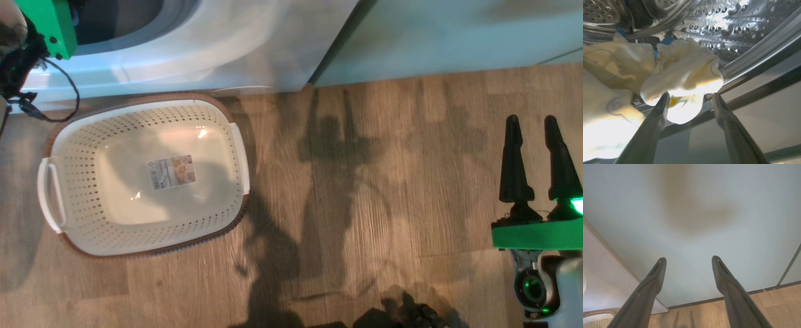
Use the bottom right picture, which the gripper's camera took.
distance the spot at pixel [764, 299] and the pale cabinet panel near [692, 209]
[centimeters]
49.6
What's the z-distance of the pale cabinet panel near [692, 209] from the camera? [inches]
7.5
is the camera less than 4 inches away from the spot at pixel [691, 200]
No
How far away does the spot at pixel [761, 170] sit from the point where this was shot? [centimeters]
16.6
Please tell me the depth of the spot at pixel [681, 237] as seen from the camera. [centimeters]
22.0
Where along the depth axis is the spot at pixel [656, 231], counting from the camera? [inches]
8.2
